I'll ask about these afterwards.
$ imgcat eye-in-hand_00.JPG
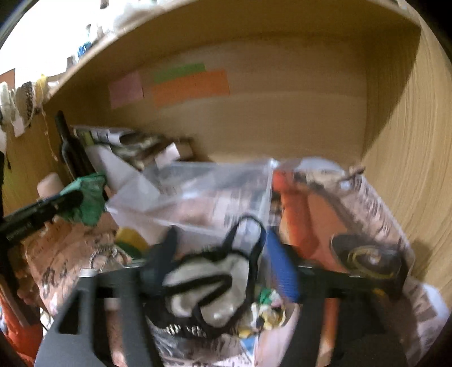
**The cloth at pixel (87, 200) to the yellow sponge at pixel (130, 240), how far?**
0.078 m

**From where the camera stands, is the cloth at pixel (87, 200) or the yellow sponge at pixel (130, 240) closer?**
the cloth

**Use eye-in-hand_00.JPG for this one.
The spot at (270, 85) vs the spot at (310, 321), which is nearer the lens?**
the spot at (310, 321)

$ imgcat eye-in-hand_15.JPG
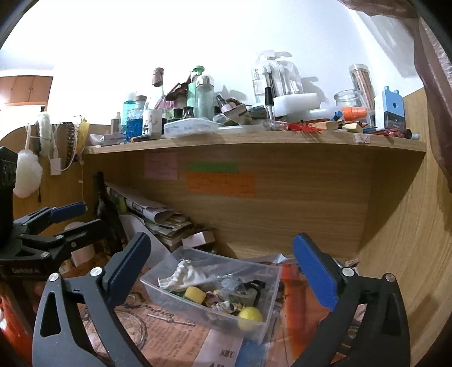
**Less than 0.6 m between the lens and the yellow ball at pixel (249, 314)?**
yes

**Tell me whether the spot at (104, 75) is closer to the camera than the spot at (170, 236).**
no

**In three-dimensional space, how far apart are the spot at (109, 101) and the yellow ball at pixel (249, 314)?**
0.942 m

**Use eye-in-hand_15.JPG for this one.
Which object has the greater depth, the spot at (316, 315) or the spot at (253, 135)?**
the spot at (316, 315)

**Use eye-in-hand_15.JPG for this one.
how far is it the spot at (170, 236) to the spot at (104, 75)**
0.909 m

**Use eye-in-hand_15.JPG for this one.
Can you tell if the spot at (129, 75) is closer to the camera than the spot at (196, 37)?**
no

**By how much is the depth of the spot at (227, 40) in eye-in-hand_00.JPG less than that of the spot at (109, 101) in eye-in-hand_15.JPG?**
0.357 m

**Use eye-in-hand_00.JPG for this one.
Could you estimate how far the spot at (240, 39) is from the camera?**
0.266 m

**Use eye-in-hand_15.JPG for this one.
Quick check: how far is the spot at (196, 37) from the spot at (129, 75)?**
0.345 m

